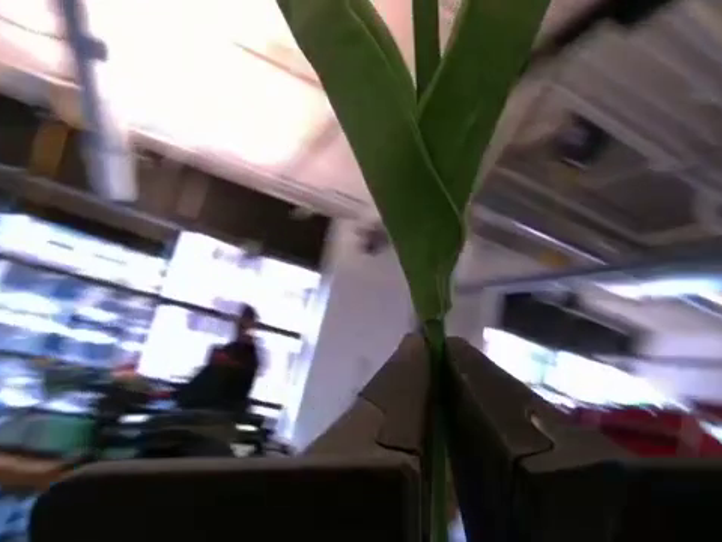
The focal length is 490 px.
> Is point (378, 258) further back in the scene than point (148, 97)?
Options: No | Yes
Yes
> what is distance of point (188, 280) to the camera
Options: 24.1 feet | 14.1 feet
14.1 feet
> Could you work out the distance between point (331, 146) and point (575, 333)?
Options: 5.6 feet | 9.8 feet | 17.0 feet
9.8 feet
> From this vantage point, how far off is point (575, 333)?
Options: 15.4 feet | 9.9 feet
15.4 feet
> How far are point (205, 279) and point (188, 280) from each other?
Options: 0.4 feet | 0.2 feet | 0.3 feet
0.4 feet
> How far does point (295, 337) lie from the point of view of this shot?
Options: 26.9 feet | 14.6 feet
14.6 feet
